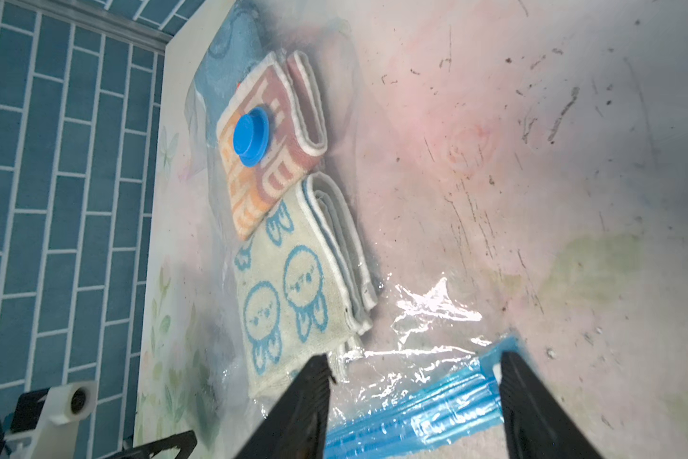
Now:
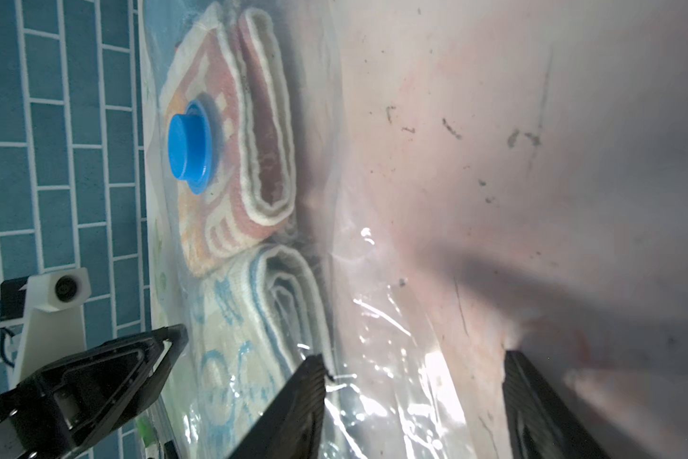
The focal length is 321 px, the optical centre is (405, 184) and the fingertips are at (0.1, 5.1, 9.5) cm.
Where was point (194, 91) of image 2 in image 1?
[252, 105]
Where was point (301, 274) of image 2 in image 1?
[332, 192]
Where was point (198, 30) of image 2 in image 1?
[259, 68]
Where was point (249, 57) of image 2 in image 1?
[294, 76]
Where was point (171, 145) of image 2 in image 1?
[237, 135]
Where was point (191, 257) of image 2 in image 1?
[245, 213]
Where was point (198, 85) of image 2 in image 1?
[256, 100]
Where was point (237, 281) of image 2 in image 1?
[291, 196]
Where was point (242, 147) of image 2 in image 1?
[294, 117]
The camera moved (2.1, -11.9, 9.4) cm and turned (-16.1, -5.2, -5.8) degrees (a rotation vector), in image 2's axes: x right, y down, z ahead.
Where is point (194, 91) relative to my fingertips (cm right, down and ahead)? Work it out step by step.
Same point in image 1: (252, 105)
Lens distortion: small
With the camera's turn undone = (252, 105) rotated by (16.1, 5.2, 5.8) degrees = (284, -11)
Parallax in y = -11 - 91 = -102 px
Pixels from centre = -11 - 184 = -195 px
Depth = (focal length × move down - pixels from centre × move ahead) / parallax = (321 × (-11.9) - (-195) × 9.4) / (-102) = (-3819.9 - (-1833)) / (-102) = -1986.9 / (-102) = 19.5 cm
Right of the camera ≈ -12.9 cm
Down from the camera ≈ -5.3 cm
From the fingertips = (right, down, depth) - fingertips = (-12.9, -5.3, 19.5) - (0.1, 5.1, 9.5) = (-13.0, -10.4, 10.0) cm
Between the fingers? no
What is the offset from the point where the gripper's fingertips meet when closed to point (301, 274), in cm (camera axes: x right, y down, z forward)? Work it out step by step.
Same point in image 1: (332, 192)
Lens distortion: small
With the camera's turn undone = (332, 192) rotated by (16.1, 5.2, 5.8) degrees = (364, 94)
Parallax in y = 94 - 274 = -180 px
Pixels from centre = 94 - 184 = -90 px
Depth = (focal length × move down - pixels from centre × move ahead) / parallax = (321 × (-11.9) - (-90) × 9.4) / (-180) = (-3819.9 - (-846)) / (-180) = -2973.9 / (-180) = 16.5 cm
Right of the camera ≈ -5.4 cm
Down from the camera ≈ 4.3 cm
From the fingertips = (right, down, depth) - fingertips = (-5.4, 4.3, 16.5) - (0.1, 5.1, 9.5) = (-5.5, -0.8, 7.0) cm
Between the fingers? no
